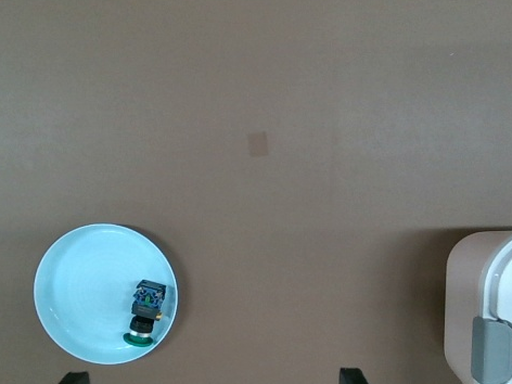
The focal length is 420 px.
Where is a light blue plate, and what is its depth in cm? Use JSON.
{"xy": [90, 272], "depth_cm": 54.8}
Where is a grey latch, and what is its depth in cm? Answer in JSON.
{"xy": [493, 335], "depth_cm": 39.3}
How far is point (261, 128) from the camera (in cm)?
52.8
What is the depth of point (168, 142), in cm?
53.2
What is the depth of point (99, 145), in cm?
53.4
